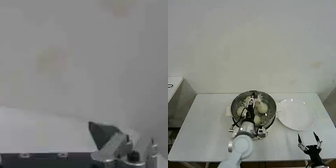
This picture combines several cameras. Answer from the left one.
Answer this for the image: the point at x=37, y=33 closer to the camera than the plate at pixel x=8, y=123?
nope

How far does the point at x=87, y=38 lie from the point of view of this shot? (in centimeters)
69.0cm

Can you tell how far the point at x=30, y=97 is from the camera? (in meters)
0.700m

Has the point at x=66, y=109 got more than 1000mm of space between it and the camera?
nope

